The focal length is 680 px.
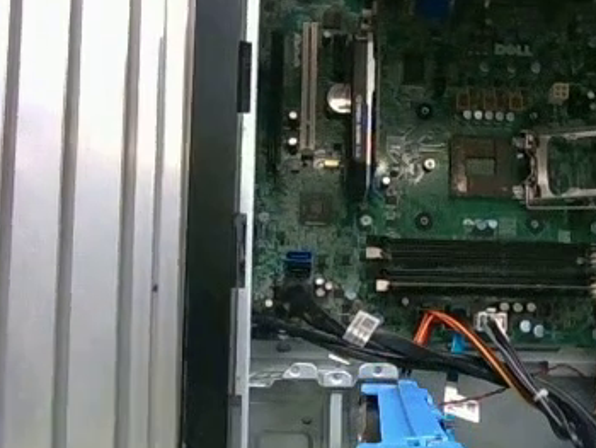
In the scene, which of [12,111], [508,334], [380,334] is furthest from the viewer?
[12,111]

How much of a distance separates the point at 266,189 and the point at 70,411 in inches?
7.54

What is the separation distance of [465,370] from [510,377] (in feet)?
0.084

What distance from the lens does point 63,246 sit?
46.4 cm

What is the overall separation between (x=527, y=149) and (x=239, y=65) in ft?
0.755

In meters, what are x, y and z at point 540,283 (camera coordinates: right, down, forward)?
(0.156, 0.038, 0.421)

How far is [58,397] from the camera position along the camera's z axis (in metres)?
0.446

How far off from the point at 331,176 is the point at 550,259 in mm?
154

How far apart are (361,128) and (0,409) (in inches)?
11.51

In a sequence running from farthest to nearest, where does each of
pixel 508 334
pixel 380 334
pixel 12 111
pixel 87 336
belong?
pixel 12 111 → pixel 87 336 → pixel 508 334 → pixel 380 334

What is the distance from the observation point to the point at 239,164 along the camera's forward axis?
29.2cm

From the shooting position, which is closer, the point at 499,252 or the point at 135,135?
the point at 499,252

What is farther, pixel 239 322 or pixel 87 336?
pixel 87 336

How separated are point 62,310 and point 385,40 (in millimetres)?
280

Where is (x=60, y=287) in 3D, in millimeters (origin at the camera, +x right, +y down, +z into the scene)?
(-155, 42, 459)

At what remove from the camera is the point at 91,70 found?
48.5 cm

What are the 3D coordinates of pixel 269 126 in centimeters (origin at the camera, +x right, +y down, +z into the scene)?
(-1.7, -6.3, 45.4)

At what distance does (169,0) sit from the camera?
0.494 meters

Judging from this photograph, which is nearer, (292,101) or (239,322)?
(239,322)

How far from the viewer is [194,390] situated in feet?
0.897

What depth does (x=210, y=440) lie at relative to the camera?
270mm

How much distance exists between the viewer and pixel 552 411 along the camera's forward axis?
0.360 m

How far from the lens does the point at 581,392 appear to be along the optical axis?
1.387 ft
